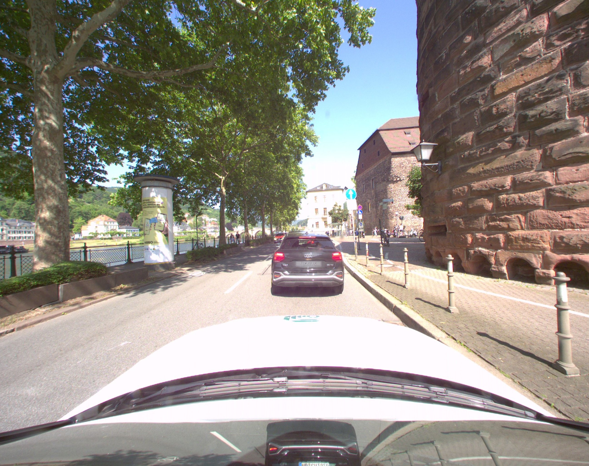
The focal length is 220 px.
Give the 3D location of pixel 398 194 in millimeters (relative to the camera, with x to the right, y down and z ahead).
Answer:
(17474, -6393, 38685)

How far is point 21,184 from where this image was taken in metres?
11.3

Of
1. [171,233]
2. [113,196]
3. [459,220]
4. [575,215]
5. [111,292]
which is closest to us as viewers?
[575,215]

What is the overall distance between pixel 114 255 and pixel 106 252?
631 mm

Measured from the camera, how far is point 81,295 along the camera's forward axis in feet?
18.9

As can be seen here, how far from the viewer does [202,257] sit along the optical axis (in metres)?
12.9

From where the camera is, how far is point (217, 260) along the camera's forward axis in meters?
13.8

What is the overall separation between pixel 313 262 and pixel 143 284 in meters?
6.03

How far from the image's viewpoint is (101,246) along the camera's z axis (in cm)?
1099

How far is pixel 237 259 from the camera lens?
13.3m

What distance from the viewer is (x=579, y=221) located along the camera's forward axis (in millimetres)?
4127

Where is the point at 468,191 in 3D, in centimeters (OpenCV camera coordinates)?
(442, -102, 573)

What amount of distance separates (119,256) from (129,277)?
6.19 metres

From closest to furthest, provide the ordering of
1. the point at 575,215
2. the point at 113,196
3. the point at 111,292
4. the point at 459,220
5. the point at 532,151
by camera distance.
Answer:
1. the point at 575,215
2. the point at 532,151
3. the point at 459,220
4. the point at 111,292
5. the point at 113,196

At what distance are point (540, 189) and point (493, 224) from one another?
3.28ft

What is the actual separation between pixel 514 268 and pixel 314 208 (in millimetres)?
64409

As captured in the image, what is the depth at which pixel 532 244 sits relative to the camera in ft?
15.2

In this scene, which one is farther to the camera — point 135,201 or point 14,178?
point 135,201

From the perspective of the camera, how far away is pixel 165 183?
10210 millimetres

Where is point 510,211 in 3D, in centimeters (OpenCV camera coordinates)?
(473, -45, 493)

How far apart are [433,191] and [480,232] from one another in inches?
80.0

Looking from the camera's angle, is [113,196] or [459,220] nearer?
[459,220]

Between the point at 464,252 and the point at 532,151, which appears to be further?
the point at 464,252
